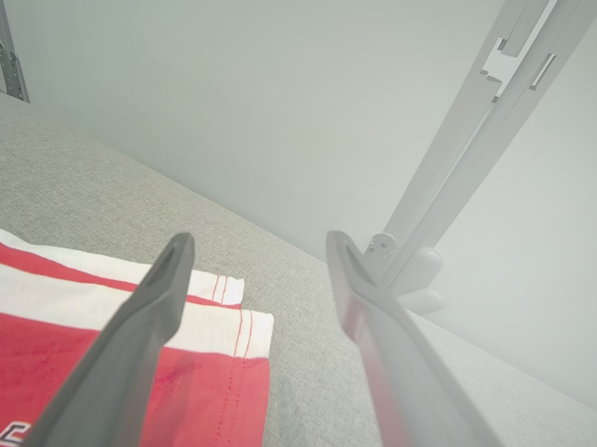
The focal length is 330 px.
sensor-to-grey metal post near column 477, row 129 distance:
37 cm.
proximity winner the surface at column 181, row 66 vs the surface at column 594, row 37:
The surface at column 594, row 37.
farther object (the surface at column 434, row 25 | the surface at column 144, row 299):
The surface at column 434, row 25.
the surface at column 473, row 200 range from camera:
41 cm.
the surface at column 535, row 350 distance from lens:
47 cm.
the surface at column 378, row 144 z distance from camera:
43 cm.
